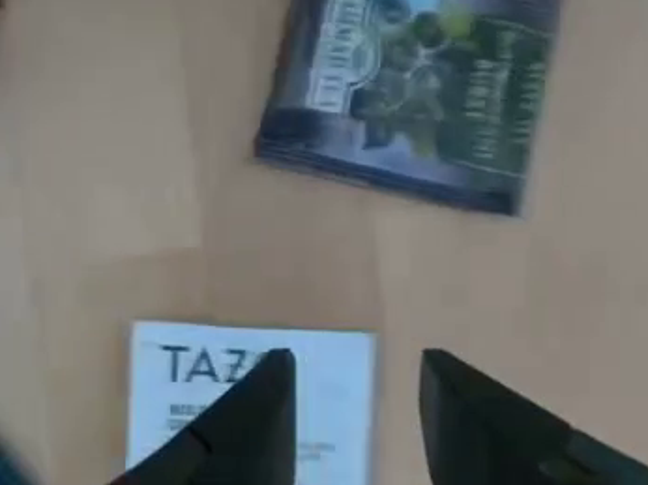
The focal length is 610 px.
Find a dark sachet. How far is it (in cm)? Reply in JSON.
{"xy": [412, 77], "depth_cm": 16.8}
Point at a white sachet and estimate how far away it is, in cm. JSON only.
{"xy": [334, 439], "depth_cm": 17.3}
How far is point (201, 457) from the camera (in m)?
0.065
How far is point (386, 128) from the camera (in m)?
0.168
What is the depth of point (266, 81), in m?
0.168
